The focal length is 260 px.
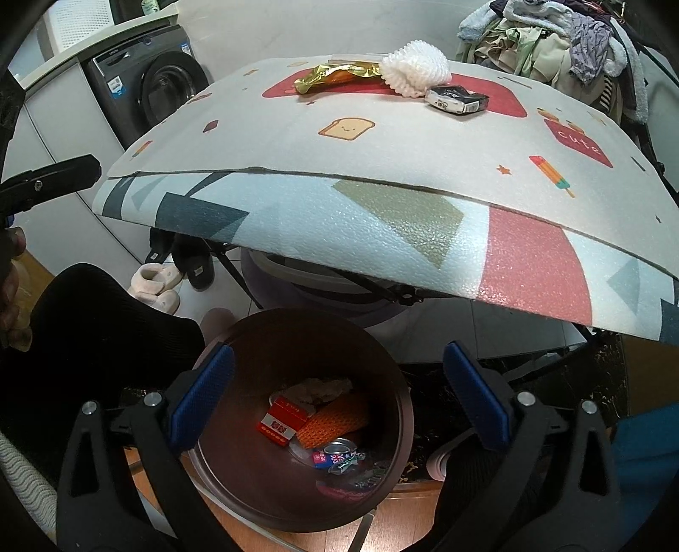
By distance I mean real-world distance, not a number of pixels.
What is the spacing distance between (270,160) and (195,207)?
74 millimetres

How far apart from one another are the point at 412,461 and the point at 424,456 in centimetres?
2.8

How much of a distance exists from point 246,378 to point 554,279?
38.5 centimetres

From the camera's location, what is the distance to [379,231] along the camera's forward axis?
14.7cm

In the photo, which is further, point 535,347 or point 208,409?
point 535,347

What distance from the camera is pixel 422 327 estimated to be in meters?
0.616

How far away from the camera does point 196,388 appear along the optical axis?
7.3 cm

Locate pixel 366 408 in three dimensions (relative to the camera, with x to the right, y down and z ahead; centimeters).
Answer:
(4.2, 21.3, 37.1)

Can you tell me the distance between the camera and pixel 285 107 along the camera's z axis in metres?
0.266

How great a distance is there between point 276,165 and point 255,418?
0.377 meters

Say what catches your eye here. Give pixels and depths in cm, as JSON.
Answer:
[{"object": "bin", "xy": [399, 425], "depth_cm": 22.0}]

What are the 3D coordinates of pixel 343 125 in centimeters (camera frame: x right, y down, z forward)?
(0.4, -13.6, 21.5)

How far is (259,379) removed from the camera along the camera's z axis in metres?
0.369

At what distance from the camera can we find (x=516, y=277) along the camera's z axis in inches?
4.74

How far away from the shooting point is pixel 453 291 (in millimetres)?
129

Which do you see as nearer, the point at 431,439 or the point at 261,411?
the point at 261,411

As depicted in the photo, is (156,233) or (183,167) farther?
(156,233)

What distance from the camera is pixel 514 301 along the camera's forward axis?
117mm
